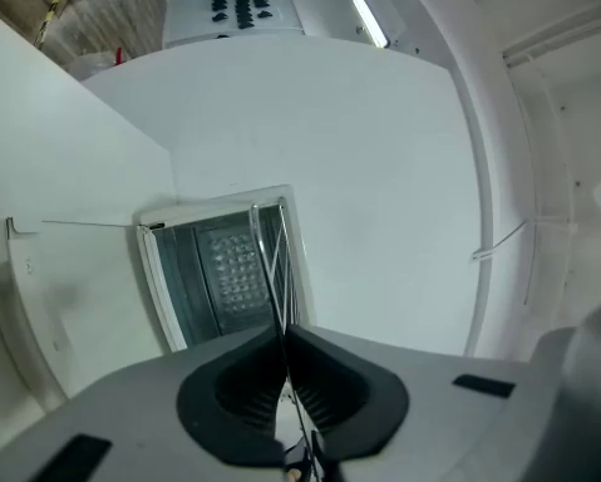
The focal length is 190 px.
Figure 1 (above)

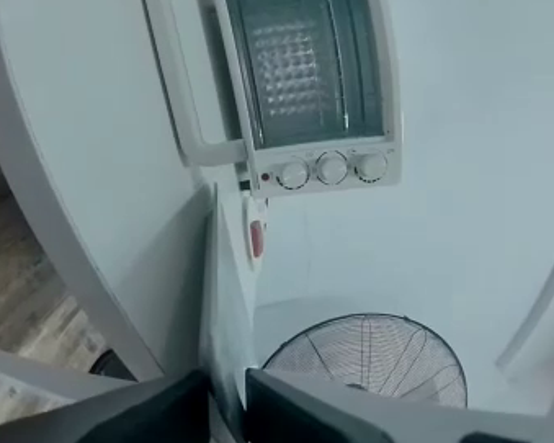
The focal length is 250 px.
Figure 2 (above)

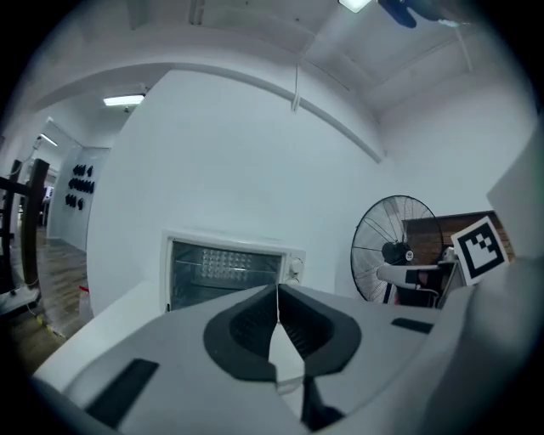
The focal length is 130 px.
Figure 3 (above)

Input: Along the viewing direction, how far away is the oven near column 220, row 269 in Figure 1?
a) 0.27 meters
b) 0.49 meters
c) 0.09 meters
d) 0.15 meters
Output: b
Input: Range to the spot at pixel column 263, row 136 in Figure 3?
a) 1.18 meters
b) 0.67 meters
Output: b
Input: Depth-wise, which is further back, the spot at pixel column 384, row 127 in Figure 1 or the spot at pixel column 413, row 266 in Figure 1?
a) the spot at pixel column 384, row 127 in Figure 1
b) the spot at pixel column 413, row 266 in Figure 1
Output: b
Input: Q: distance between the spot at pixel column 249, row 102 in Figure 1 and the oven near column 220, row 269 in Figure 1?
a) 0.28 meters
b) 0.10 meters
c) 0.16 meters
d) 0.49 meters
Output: d
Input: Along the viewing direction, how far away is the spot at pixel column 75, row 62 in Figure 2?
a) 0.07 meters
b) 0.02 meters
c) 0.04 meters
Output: a
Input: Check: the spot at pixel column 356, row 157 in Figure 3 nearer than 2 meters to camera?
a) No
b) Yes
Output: b
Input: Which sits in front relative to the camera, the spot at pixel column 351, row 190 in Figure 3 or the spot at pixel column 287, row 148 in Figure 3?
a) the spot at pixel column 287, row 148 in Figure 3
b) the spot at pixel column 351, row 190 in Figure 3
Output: a
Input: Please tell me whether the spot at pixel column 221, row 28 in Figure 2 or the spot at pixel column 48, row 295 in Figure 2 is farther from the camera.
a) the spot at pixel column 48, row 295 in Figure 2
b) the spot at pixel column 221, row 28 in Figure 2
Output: a
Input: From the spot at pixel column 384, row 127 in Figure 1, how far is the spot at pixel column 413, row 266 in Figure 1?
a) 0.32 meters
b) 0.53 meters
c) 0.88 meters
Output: b
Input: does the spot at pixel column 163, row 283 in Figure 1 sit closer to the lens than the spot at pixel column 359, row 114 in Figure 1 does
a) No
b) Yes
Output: b
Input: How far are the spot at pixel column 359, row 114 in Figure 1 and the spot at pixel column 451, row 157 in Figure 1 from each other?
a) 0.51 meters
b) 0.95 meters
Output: a
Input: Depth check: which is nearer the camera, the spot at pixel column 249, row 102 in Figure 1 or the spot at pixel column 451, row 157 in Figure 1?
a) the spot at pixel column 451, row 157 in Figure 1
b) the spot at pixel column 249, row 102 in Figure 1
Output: b
